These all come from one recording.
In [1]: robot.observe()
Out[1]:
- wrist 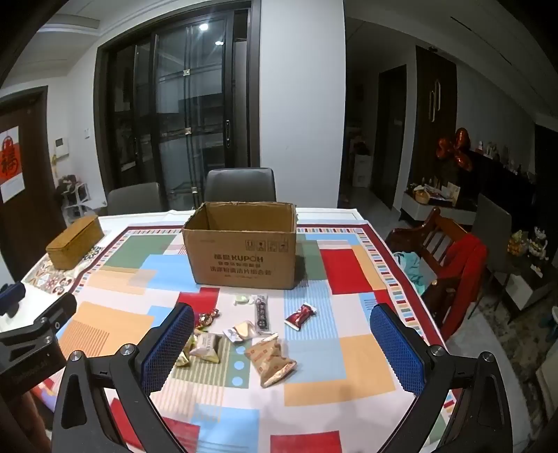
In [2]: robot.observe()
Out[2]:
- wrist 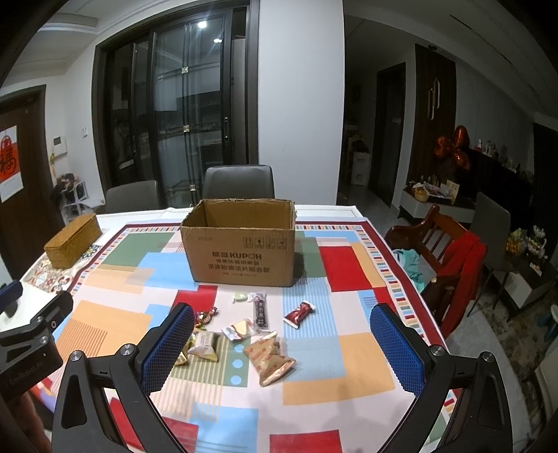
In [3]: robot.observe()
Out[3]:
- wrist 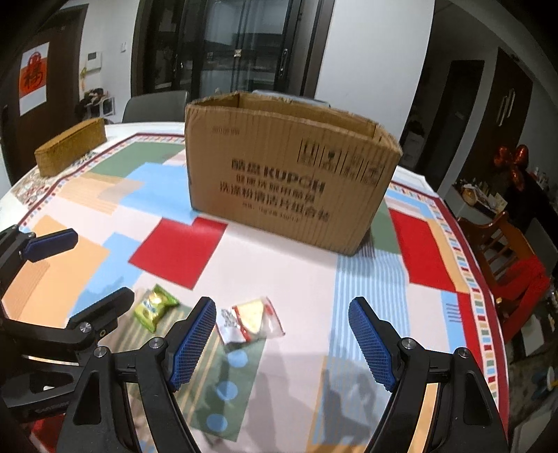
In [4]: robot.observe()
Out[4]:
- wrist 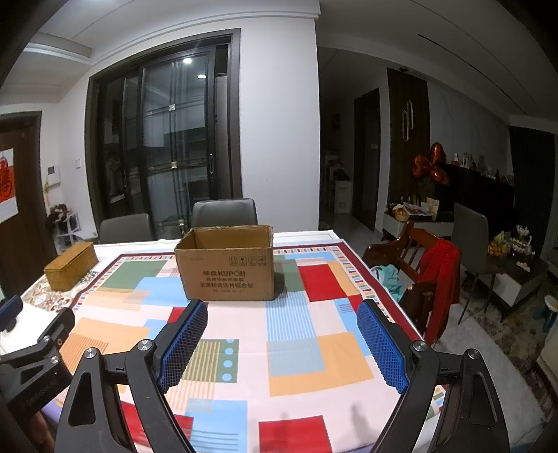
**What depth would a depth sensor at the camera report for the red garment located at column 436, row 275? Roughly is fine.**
64 centimeters.

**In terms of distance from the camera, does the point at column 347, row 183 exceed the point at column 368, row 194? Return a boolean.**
True

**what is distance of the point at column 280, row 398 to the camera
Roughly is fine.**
28 centimeters.

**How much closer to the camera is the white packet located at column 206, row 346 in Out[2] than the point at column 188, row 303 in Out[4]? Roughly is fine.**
20 centimeters.

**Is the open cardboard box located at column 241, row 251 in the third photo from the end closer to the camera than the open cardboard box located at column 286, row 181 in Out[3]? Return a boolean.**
False

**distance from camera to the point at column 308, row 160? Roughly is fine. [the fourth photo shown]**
155 centimeters.

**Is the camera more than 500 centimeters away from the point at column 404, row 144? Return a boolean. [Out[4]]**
False

